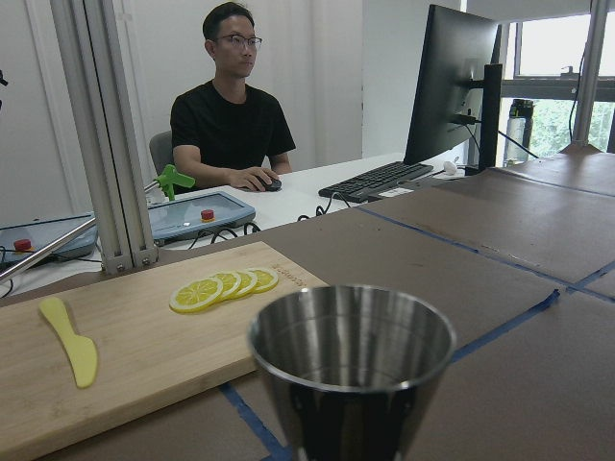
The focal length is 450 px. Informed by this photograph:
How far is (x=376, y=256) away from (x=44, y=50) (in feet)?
6.99

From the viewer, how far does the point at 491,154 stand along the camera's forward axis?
1.12 m

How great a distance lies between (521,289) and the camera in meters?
0.52

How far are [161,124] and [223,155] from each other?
2.986ft

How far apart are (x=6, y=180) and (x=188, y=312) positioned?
212.0cm

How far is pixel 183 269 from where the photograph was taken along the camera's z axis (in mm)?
556

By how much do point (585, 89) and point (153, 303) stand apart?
1.21 meters

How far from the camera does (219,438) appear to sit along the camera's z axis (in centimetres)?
32.5

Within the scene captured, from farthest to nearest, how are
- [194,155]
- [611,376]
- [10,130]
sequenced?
[10,130]
[194,155]
[611,376]

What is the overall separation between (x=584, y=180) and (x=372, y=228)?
539mm

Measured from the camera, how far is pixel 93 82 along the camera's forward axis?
0.51 metres

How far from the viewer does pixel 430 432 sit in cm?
32.3

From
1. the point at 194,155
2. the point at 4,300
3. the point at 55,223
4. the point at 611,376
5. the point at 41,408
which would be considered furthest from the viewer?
the point at 194,155

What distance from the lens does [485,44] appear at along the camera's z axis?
3.770ft

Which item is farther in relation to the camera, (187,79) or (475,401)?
(187,79)

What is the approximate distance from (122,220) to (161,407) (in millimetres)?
289

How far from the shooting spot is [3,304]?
51.7 centimetres

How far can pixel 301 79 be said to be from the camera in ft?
8.66

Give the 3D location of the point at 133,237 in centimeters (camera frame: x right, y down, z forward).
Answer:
(-22.7, 0.6, 58.0)

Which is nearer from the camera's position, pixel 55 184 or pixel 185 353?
pixel 185 353

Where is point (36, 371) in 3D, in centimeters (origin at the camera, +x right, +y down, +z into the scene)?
(-22.9, 11.7, 37.5)

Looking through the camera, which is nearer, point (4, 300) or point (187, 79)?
point (4, 300)

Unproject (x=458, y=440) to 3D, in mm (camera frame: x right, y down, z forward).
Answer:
(107, 147, 315)
